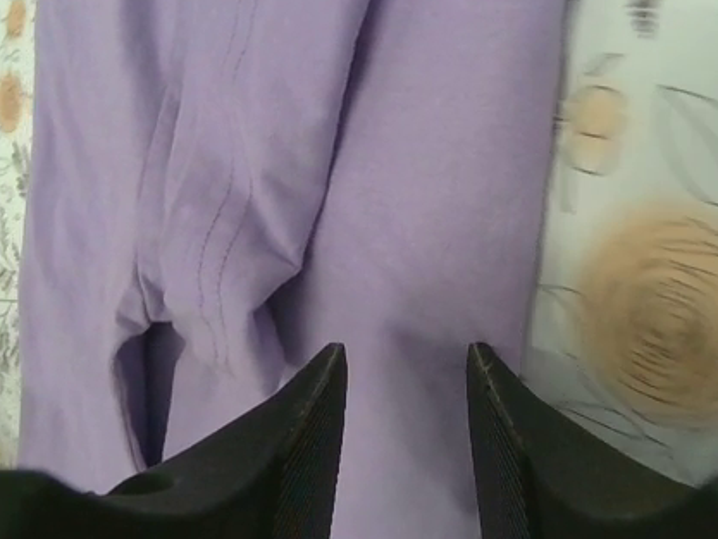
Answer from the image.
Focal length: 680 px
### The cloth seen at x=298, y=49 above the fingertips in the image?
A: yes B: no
A

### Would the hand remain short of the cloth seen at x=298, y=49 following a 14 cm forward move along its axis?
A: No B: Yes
A

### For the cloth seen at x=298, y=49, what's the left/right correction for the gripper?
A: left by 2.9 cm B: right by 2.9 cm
A

